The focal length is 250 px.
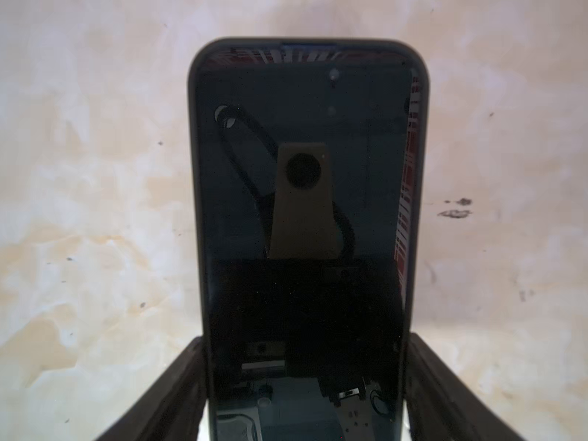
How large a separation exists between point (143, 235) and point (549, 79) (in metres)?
0.21

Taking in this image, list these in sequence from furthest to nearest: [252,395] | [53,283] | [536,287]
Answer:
[53,283] > [536,287] > [252,395]

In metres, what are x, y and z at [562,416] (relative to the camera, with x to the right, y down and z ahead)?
(0.125, 0.086, 0.110)

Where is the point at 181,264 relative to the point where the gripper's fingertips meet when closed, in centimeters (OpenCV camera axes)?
(-5.9, -2.8, 3.1)

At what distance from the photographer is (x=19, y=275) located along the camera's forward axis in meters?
0.13

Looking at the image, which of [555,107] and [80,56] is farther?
[80,56]

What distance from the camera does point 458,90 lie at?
0.12 metres

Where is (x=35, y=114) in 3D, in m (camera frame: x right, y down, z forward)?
(-0.135, -0.052, 0.135)

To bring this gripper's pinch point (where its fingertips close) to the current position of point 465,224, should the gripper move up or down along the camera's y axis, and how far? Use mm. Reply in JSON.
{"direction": "up", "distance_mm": 47}

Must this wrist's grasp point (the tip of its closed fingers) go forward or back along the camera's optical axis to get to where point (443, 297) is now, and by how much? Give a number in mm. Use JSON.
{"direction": "forward", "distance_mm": 20}

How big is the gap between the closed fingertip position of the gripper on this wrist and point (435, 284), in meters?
0.07

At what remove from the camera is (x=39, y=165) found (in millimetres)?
134

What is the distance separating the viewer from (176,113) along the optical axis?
0.13 m

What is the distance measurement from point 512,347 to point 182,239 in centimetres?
16.6

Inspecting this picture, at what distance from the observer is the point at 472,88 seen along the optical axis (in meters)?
0.12

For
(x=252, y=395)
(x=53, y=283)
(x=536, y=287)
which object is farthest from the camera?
(x=53, y=283)

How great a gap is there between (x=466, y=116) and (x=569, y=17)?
68mm

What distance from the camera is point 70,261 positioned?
13.2 centimetres

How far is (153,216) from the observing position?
128mm

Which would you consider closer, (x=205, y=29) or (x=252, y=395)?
(x=252, y=395)

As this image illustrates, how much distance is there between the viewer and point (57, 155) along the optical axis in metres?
0.13

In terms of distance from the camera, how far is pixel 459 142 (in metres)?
0.12

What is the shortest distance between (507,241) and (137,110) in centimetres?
19.3

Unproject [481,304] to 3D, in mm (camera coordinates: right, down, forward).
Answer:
(89, 37, 113)

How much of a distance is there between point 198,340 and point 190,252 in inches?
1.82

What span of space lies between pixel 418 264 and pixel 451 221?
0.083ft

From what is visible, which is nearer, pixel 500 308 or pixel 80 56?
pixel 500 308
